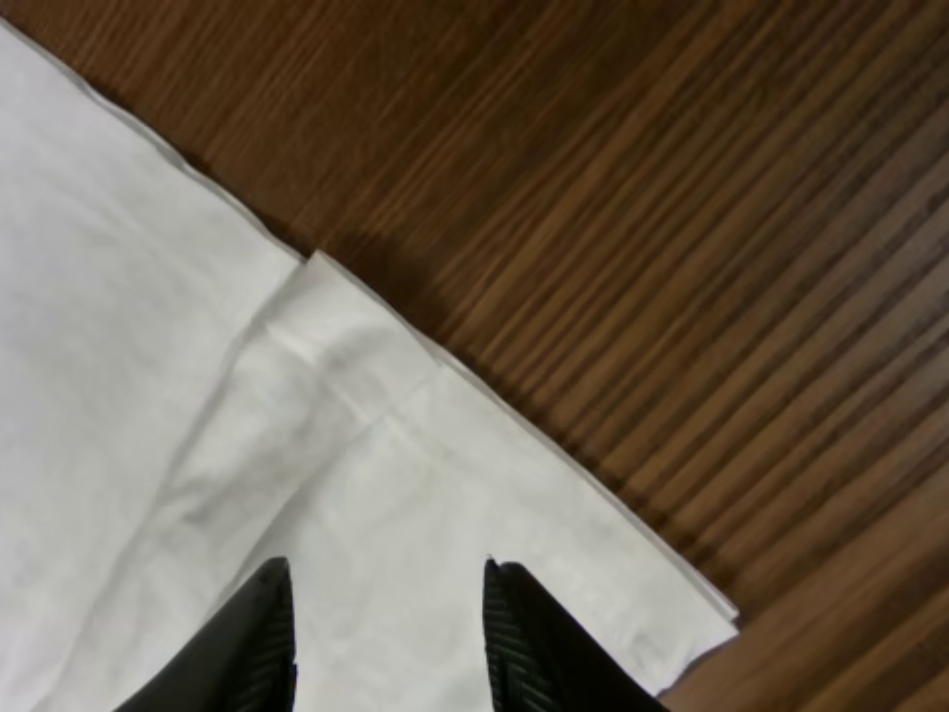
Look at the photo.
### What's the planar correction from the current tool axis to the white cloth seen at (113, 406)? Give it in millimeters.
93 mm to the left; 29 mm down

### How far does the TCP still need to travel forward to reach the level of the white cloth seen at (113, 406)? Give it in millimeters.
approx. 107 mm

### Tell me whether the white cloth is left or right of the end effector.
left

